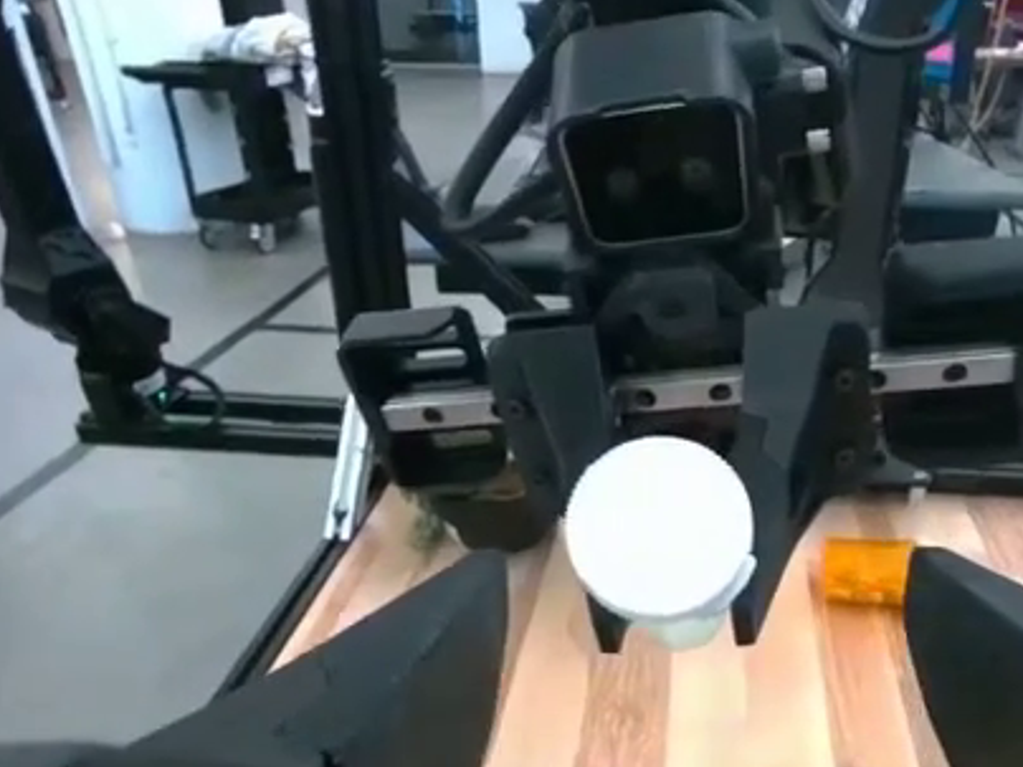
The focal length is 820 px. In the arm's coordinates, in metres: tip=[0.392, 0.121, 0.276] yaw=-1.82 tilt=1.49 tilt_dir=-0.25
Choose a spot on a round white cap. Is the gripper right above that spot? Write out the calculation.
Round white cap: at (659, 507)
Where the gripper would land: (712, 610)
Error right in the image: about -0.007 m
Error up in the image: about 0.013 m
Image right, in the arm's axes = (cos(yaw), sin(yaw)) = (cos(-1.82), sin(-1.82)) = (-0.247, -0.969)
Image up, in the arm's axes = (-sin(yaw), cos(yaw)) = (0.969, -0.247)
Move = error right * image right + error up * image up = -0.007 * (-0.247, -0.969) + 0.013 * (0.969, -0.247) = (0.014, 0.004) m
New position = tip + move = (0.392, 0.121) + (0.014, 0.004) = (0.406, 0.125) m
Length of the move = sqrt(0.014^2 + 0.004^2) = 0.015 m
Lined up (within 0.02 m)? 0.015 < 0.02, so yes
